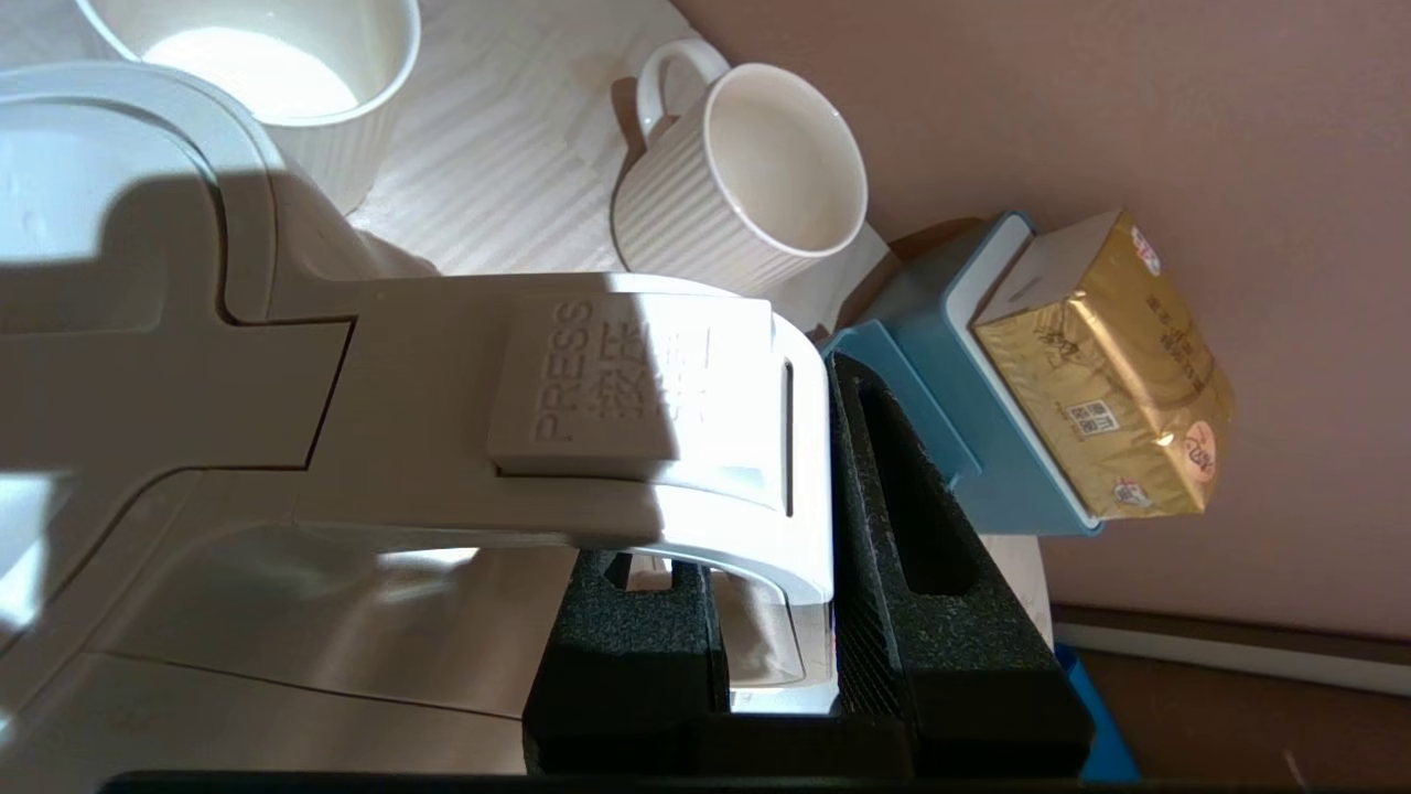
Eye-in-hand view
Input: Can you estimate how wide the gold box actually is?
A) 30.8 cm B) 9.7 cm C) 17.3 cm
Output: B
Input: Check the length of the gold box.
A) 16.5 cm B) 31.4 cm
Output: A
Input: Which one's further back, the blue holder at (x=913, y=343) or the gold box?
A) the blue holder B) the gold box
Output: A
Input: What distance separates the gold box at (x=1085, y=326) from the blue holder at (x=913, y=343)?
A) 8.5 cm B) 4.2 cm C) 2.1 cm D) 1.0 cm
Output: A
